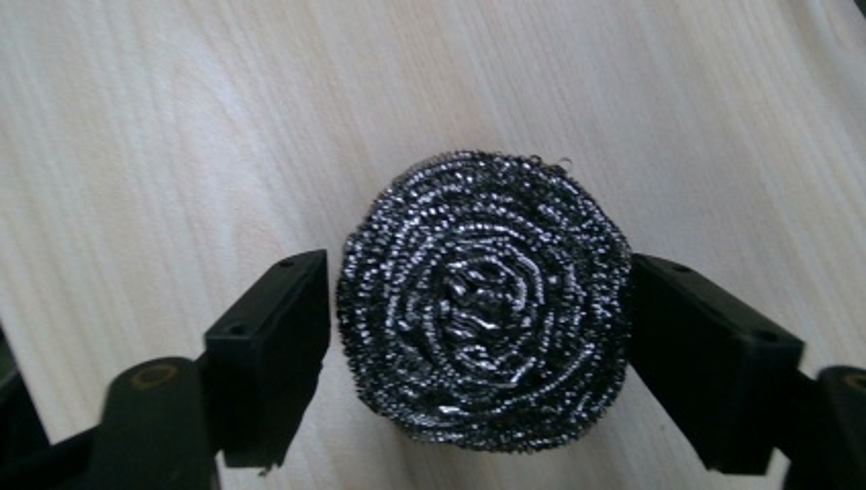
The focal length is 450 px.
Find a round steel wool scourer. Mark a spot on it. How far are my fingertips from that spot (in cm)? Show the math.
Where the fingertips would meet: at (467, 270), depth: about 11.2 cm
Round steel wool scourer: at (483, 288), depth: about 8.8 cm
Ahead = object depth - fingertip depth = 8.8 - 11.2 = -2.4 cm
Right of the fingertips: about 0.1 cm
Down from the fingertips: about 0.2 cm
Straight-line distance = sqrt(ahead^2 + right^2 + down^2) = sqrt((-2.4)^2 + 0.1^2 + 0.2^2) = 2.4 cm
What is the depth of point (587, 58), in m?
0.12
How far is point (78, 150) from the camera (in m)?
0.12
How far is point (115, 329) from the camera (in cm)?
11.6
